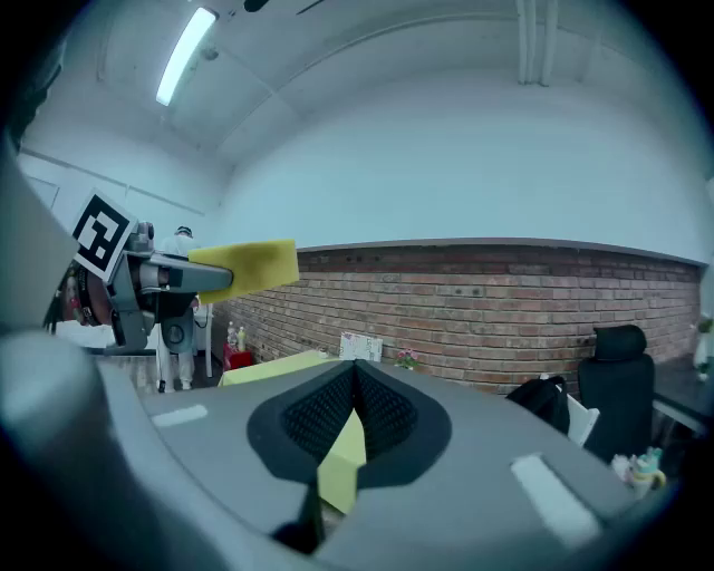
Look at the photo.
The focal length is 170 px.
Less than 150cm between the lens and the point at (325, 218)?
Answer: Yes
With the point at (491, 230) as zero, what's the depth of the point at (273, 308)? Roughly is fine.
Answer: The point at (273, 308) is 73cm farther back.
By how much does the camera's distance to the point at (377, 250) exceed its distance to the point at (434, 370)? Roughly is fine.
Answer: The point at (377, 250) sits 23cm further back.
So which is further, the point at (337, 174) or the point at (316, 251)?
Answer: I'd go with the point at (316, 251).
